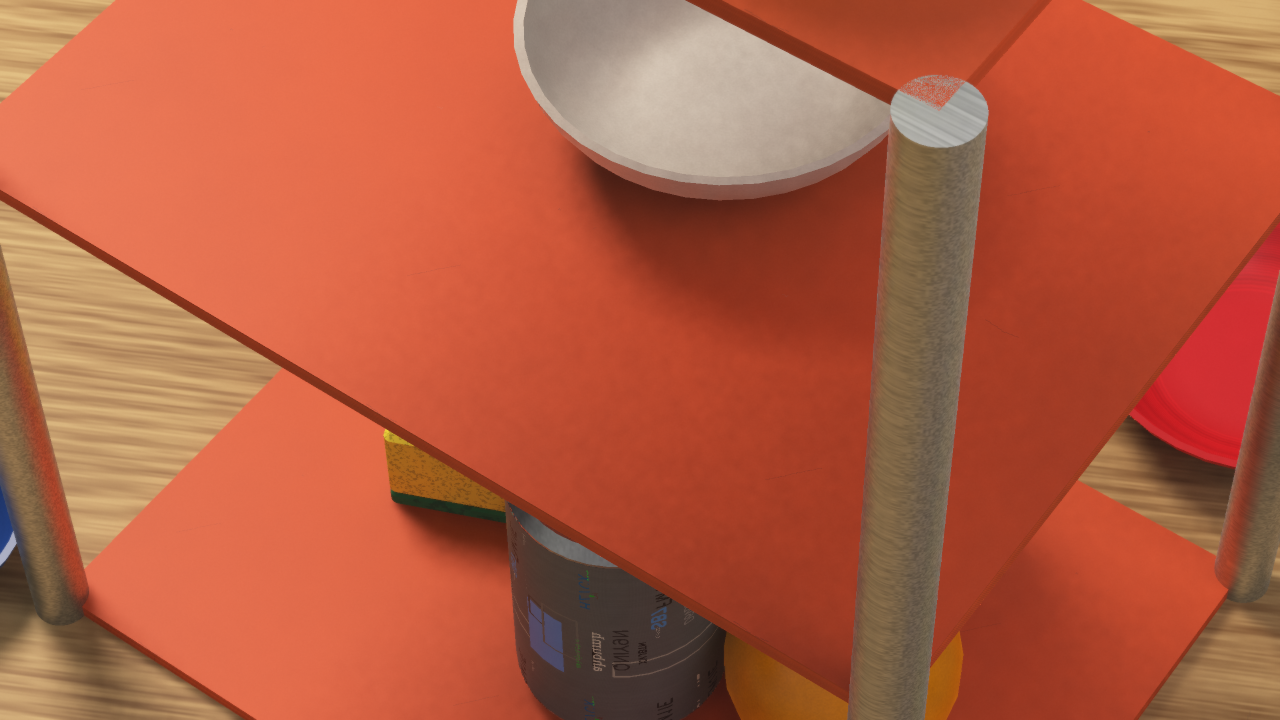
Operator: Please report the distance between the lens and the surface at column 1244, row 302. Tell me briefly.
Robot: The camera is 124.9 cm from the surface at column 1244, row 302.
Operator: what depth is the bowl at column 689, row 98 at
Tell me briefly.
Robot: I'd estimate 99.2 cm.
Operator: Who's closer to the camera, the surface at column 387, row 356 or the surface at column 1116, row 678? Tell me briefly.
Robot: The surface at column 387, row 356 sits closer.
